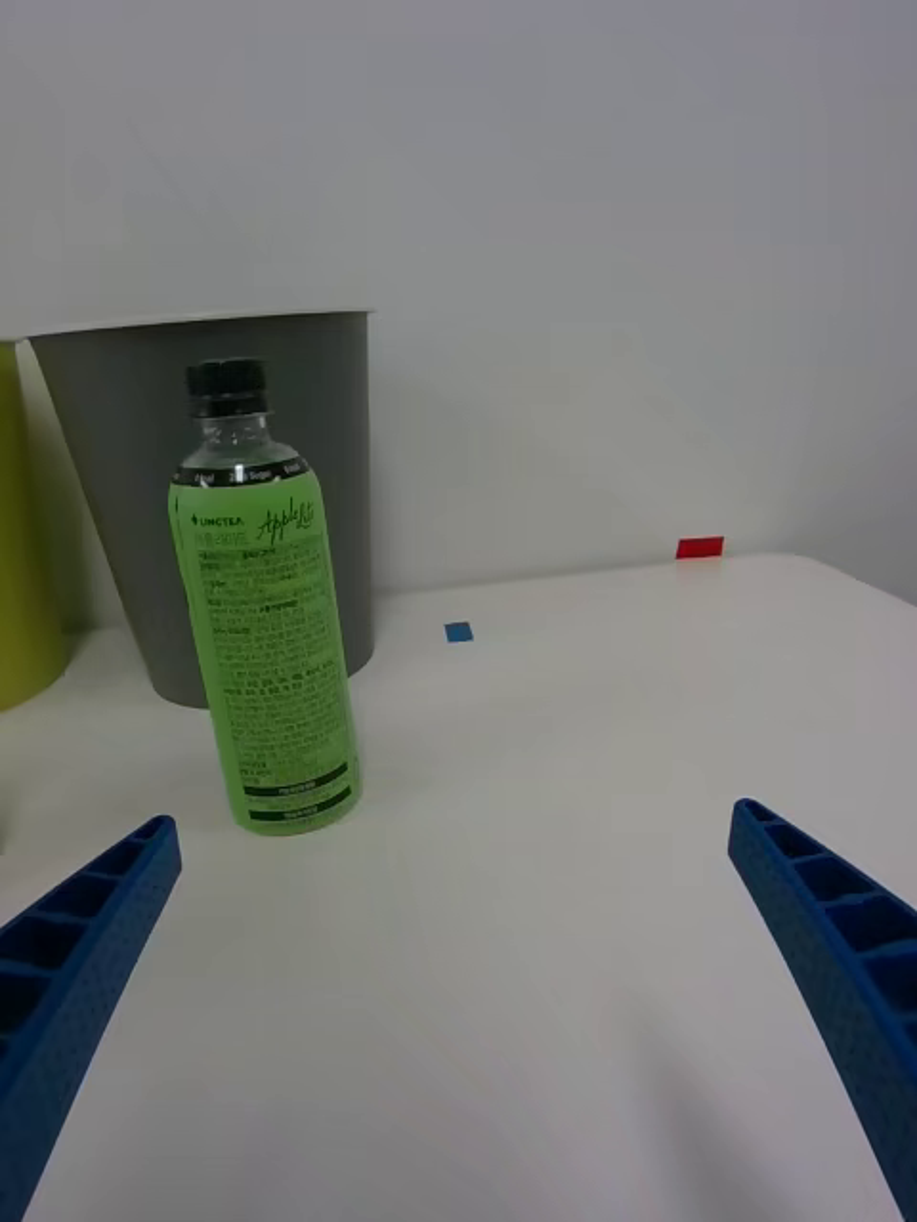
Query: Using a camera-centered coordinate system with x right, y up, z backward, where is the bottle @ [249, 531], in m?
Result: [-0.080, 0.032, -0.292]
